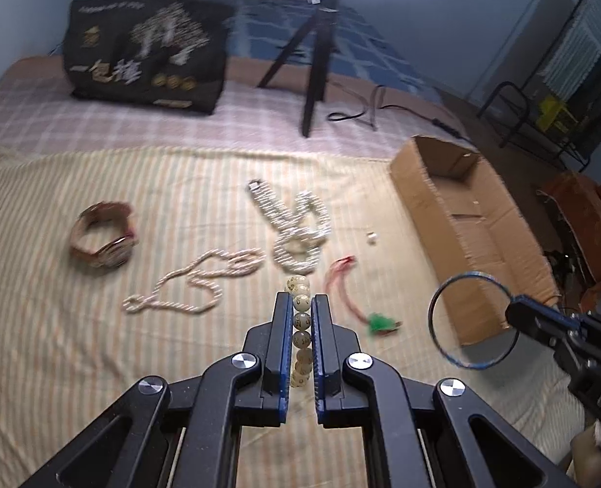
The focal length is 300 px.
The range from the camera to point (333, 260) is 11.5 inches.
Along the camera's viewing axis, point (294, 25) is 28.4 inches out.
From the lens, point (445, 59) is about 62.1 inches away.
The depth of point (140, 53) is 10.8 inches.
